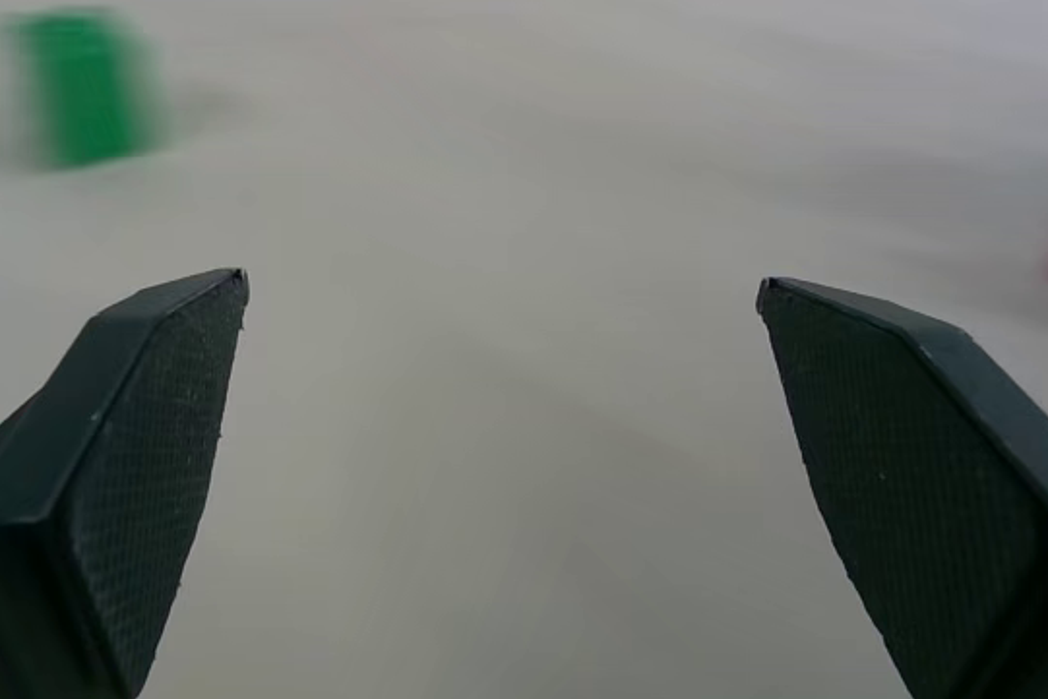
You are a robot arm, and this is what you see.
Quick check: width of the green cube located at (80, 60)?
Options: 13 mm | 62 mm | 22 mm | 37 mm
Answer:
37 mm
What's the camera depth reading for the green cube located at (80, 60)?
Options: 823 mm | 442 mm | 128 mm | 238 mm
Answer:
238 mm
